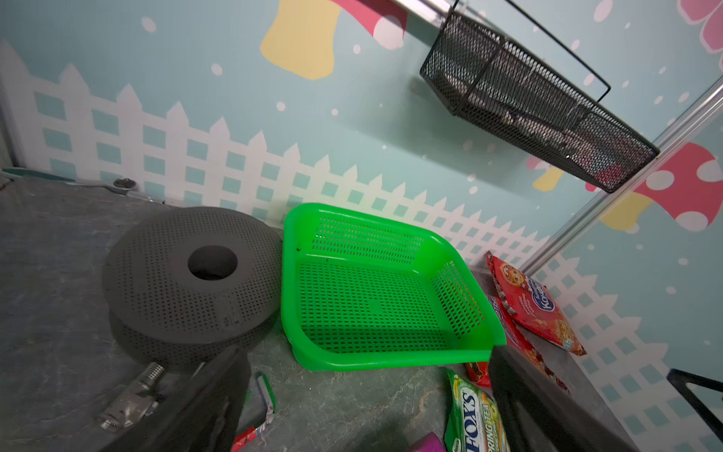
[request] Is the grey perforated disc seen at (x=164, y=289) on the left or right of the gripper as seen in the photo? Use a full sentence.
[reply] To grasp the grey perforated disc seen at (x=164, y=289), the jaws have to slide left.
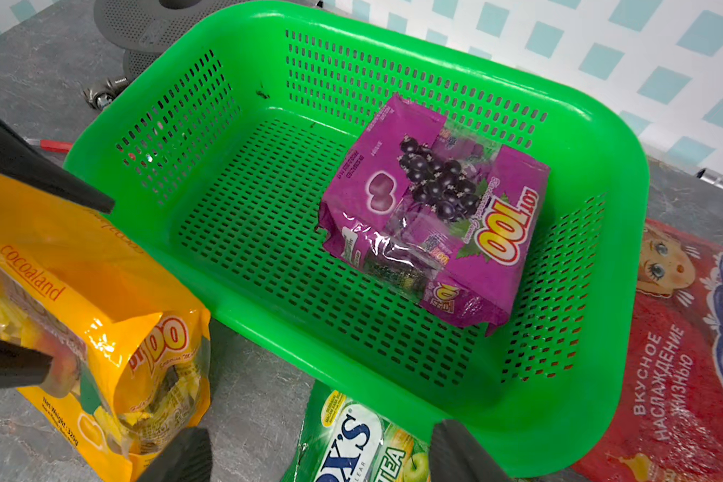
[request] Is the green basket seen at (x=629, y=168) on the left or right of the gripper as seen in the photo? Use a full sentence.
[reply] To grasp the green basket seen at (x=629, y=168), the jaws have to slide right.
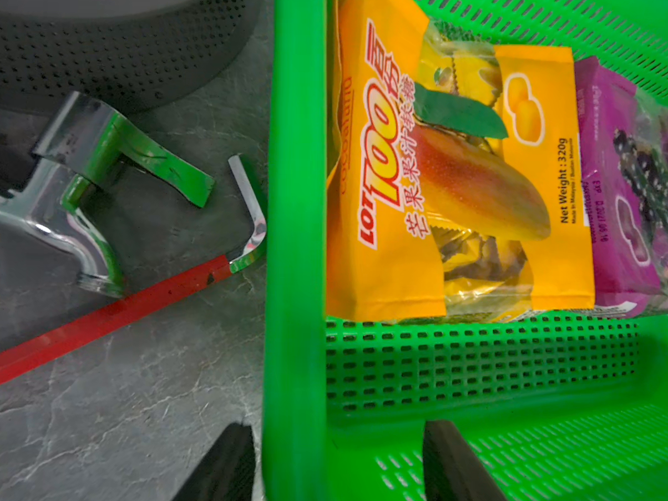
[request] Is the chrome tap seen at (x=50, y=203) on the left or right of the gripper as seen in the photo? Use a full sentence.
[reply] To grasp the chrome tap seen at (x=50, y=203), the jaws have to slide left.
